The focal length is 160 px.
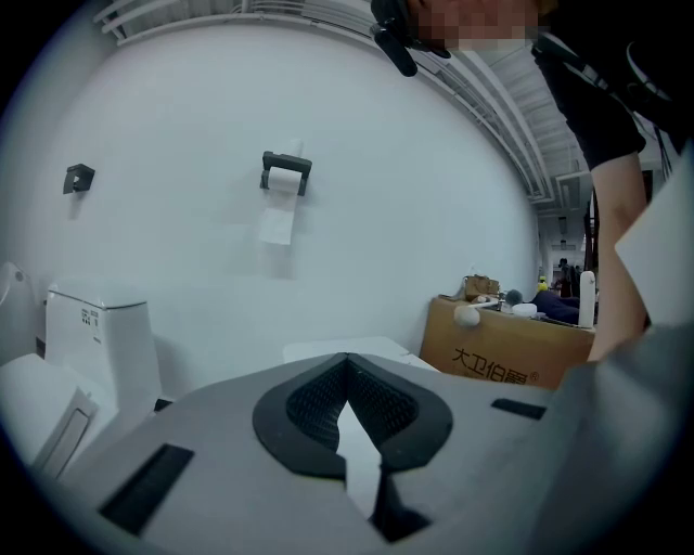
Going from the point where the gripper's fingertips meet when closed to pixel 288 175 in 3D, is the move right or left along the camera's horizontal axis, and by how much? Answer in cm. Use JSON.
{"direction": "left", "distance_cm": 19.0}

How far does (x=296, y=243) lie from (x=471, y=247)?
108.8cm

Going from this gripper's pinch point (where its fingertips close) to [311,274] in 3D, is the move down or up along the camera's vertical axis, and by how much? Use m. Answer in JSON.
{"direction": "up", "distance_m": 0.057}

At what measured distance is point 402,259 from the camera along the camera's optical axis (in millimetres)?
742

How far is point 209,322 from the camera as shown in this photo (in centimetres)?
48.2

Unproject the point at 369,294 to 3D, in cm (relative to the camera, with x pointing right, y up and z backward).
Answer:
(9.3, -8.0, -69.2)

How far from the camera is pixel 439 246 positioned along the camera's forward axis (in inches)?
32.62

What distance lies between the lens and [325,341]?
512mm

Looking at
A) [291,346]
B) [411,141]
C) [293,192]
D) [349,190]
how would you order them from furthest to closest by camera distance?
[411,141] → [349,190] → [293,192] → [291,346]

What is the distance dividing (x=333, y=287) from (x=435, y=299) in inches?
21.71

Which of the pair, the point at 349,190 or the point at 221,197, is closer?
the point at 221,197

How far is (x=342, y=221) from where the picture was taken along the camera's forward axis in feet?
2.059

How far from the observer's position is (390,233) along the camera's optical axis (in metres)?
0.710

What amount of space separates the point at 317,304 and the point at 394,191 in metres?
0.613

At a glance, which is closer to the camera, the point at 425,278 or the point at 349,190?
the point at 349,190

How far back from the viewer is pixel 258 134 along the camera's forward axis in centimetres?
47.9

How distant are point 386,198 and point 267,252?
0.551 meters

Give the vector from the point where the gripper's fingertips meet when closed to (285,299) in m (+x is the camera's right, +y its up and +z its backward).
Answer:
(-0.235, -0.035, -0.466)

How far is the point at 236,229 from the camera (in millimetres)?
499

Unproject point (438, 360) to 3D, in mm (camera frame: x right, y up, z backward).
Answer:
(458, -428, -709)

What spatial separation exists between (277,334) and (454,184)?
1.284 metres

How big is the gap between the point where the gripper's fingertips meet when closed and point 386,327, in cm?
68.1

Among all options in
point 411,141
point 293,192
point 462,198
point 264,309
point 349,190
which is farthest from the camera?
point 462,198

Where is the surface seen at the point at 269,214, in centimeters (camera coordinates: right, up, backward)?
(-25.5, 20.2, -48.7)

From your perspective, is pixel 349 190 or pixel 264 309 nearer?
pixel 264 309

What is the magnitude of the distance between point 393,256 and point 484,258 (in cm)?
87.8

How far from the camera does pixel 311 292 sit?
1.991ft
